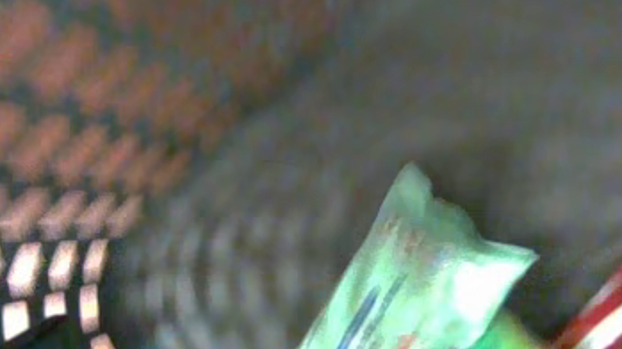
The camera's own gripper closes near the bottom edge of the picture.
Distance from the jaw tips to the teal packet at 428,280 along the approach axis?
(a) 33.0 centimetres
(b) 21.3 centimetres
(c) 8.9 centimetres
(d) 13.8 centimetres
(d)
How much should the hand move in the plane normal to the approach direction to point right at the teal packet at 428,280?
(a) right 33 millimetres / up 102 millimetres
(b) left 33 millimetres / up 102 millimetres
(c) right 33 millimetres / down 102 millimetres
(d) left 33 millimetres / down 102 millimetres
(c)
